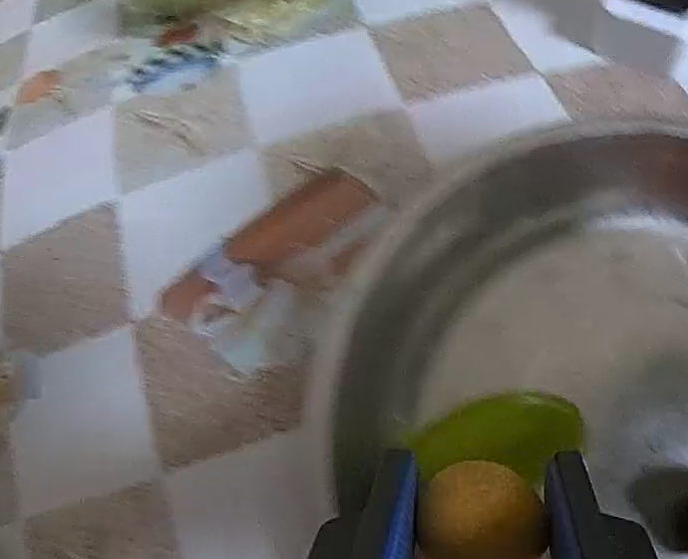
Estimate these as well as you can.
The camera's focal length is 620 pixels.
- distance from the point at (488, 179) to the point at (248, 467)? Give it in cm.
= 12.8
- Depth-wise, which is further back, the point at (480, 23) or the point at (231, 213)?
= point at (480, 23)
- Please tell me the depth of the point at (248, 467) as seen from the camera. Give it in cm.
= 20.1
- How far from the point at (231, 213) is the point at (480, 23)? Give it in cm.
= 15.7
